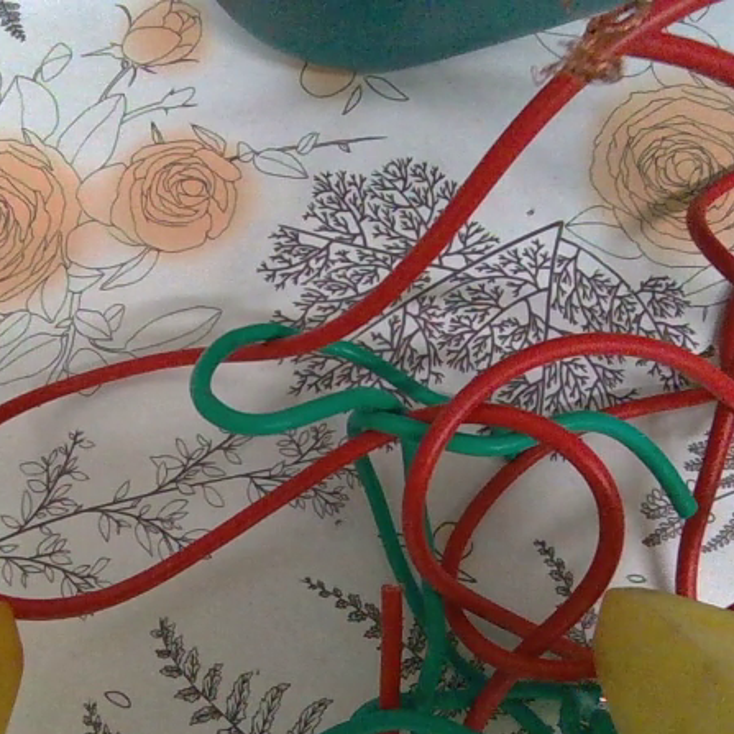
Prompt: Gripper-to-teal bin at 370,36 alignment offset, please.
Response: 1.3 centimeters right; 8.0 centimeters up

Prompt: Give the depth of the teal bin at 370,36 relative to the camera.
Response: 12.0 centimeters

